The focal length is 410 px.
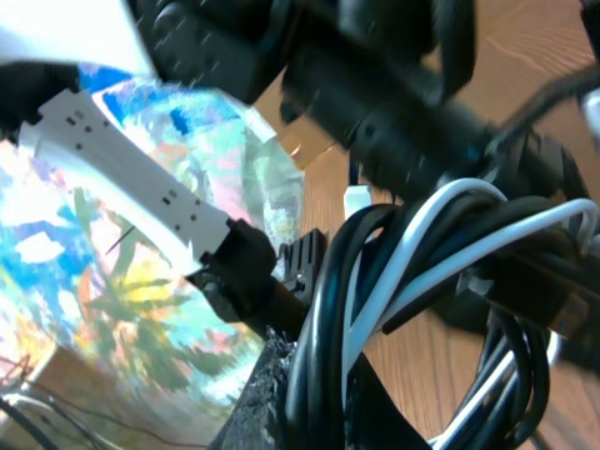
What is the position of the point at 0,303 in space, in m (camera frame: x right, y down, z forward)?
(-0.973, 0.254, 1.306)

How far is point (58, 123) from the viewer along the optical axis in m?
0.333

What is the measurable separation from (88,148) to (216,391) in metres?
1.344

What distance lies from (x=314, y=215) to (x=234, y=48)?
563mm

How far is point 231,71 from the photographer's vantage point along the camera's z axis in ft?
0.608

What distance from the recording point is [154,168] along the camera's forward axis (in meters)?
0.379

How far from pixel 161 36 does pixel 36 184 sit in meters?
1.106

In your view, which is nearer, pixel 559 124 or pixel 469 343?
pixel 469 343

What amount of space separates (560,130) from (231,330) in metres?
1.122

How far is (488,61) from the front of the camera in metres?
0.700

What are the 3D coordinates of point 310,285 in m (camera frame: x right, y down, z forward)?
(0.014, 0.076, 0.512)

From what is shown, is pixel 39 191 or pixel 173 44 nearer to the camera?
pixel 173 44

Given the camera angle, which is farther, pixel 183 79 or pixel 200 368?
pixel 200 368

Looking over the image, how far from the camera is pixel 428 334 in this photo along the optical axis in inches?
14.60

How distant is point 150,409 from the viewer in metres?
1.560

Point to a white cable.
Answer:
(454, 191)

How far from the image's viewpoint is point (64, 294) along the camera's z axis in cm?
127.7

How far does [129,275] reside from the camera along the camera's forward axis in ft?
4.040
